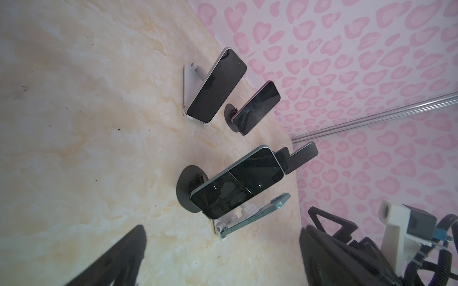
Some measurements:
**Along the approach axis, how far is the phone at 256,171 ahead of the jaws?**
~0.142m.

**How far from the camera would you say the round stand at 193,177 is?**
~0.325m.

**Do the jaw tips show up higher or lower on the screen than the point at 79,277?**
Higher.

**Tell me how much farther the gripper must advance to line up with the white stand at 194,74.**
~0.358m.

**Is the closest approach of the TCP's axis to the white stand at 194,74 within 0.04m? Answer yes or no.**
No.

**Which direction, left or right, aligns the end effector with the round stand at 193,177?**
Left.

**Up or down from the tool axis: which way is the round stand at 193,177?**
Down.

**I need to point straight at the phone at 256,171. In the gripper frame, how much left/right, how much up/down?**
Right: 0.055m and down: 0.060m.

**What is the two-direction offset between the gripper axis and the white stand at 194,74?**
Left: 0.063m and up: 0.052m.

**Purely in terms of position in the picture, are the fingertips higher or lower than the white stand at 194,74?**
Lower.

